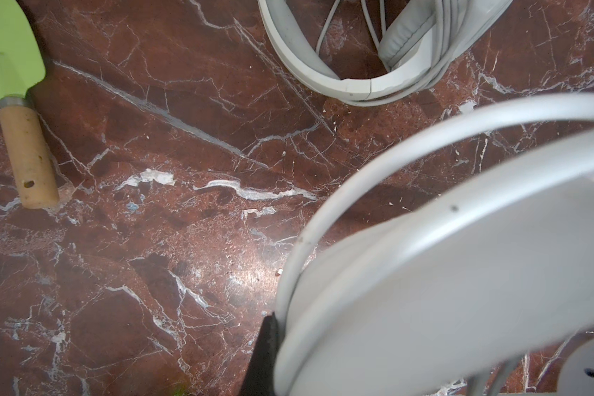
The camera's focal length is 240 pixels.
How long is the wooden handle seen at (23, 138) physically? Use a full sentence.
The real-world length of the wooden handle seen at (23, 138) comes to approximately 3.3 inches.
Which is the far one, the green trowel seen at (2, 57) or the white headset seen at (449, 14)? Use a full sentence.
Of the green trowel seen at (2, 57) and the white headset seen at (449, 14), the more distant from the viewpoint is the green trowel.
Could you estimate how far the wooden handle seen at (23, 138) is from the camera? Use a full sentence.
The estimated depth of the wooden handle seen at (23, 138) from the camera is 7.7 inches.
